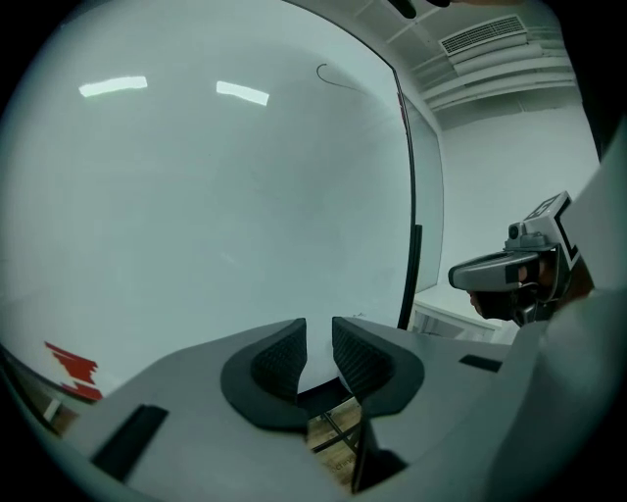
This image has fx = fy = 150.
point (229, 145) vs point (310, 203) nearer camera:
point (229, 145)
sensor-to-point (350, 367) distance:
7.1 cm
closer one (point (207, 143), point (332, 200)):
point (207, 143)
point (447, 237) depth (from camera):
125.8 cm
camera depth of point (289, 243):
17.0 cm
